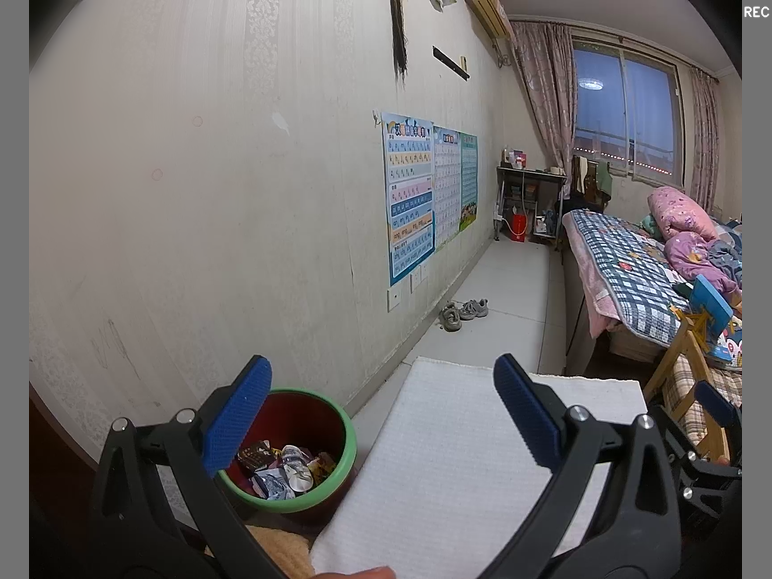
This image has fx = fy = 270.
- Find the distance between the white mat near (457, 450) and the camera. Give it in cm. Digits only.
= 36.2
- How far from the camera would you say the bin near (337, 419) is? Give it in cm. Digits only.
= 42.2
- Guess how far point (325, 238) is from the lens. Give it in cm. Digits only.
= 65.6
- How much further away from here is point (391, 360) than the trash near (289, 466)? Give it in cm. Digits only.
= 71.9
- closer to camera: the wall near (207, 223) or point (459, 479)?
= point (459, 479)
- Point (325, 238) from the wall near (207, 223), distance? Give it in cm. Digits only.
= 30.7
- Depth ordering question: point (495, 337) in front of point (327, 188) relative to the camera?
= no
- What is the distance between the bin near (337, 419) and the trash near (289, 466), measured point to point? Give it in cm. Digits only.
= 13.4
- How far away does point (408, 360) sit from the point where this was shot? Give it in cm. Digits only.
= 118.5
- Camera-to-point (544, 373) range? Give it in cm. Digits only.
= 101.7
